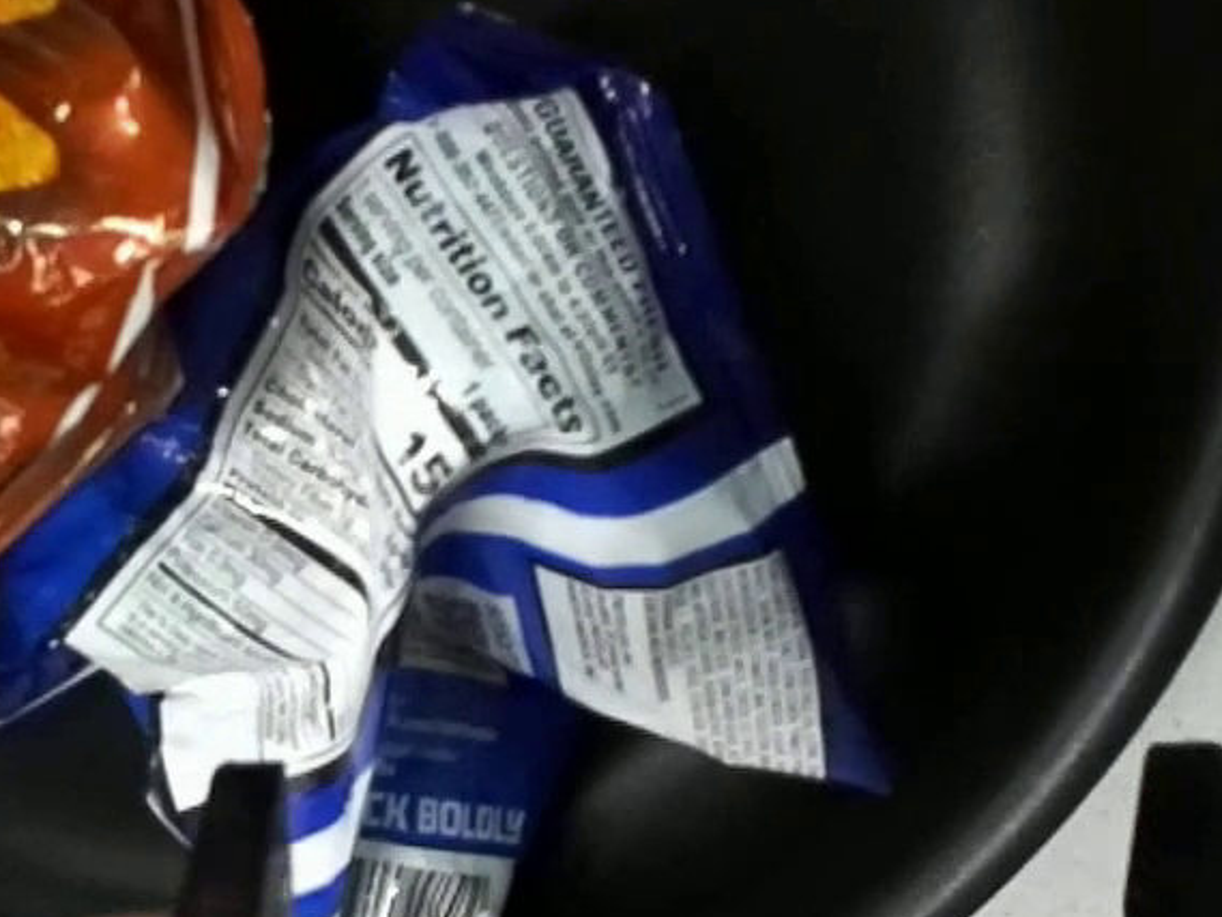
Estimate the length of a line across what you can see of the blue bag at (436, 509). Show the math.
Real span ≈ 10.2 cm
Edges: (196, 308), (743, 768)
Apparent span = √((743 − 196)² + (768 − 308)²) = 715 px
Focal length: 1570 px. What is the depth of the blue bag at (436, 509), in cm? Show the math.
Depth = focal length × real span ÷ apparent span = 1570 × 10.2 ÷ 715 = 22.4 cm
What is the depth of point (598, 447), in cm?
19.9
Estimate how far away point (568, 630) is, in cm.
22.3
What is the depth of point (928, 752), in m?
0.248
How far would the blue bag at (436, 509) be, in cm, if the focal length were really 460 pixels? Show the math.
Depth = focal length × real span ÷ apparent span = 460 × 10.2 ÷ 715 = 6.6 cm
